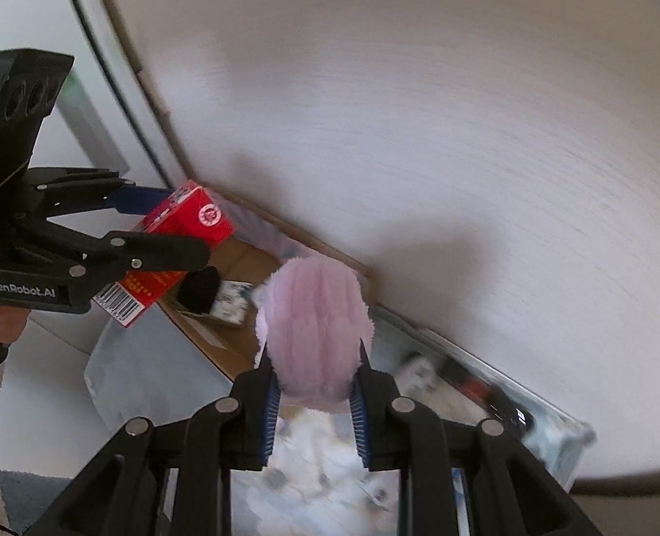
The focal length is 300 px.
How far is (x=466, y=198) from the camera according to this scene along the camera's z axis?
0.162 meters

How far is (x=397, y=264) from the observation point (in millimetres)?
255

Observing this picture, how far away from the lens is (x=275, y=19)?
13.8 cm

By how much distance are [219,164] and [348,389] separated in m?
0.315

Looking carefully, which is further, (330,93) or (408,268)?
(408,268)

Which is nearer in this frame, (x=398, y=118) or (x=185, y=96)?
(x=398, y=118)

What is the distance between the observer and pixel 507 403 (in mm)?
266

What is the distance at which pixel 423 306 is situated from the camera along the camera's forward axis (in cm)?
27.6

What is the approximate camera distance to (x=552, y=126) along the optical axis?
0.314 ft

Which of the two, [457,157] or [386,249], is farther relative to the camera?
[386,249]

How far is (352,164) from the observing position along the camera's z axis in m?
0.204

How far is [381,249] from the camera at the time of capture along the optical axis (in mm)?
255

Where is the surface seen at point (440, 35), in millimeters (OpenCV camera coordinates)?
(52, -104, 98)

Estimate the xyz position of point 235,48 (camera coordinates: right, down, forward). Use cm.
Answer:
(-6.9, -16.8, 17.6)

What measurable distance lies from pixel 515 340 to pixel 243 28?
1.067 feet

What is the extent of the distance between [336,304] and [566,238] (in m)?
0.133

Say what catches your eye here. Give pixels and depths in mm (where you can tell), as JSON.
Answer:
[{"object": "red carton", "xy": [194, 215]}, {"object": "pink plush roll", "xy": [313, 334], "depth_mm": 106}, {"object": "pale blue tray", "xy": [555, 431]}, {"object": "cardboard box", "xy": [233, 343]}, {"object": "wall", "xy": [457, 110], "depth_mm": 125}]

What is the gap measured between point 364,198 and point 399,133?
70 mm
